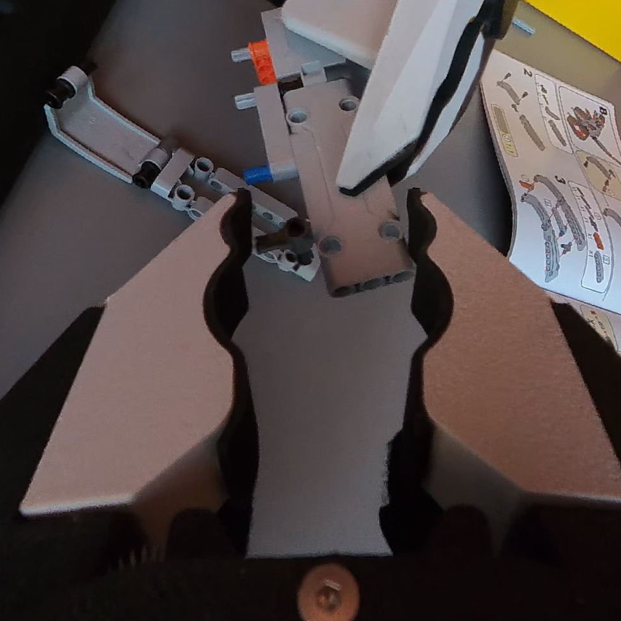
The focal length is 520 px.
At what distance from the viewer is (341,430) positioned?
20.3 cm

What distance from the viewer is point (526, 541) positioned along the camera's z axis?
0.067 metres

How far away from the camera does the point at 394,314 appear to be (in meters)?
0.228

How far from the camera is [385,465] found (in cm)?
20.5

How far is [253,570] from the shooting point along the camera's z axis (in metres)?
0.057

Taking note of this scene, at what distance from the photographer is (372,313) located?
224mm
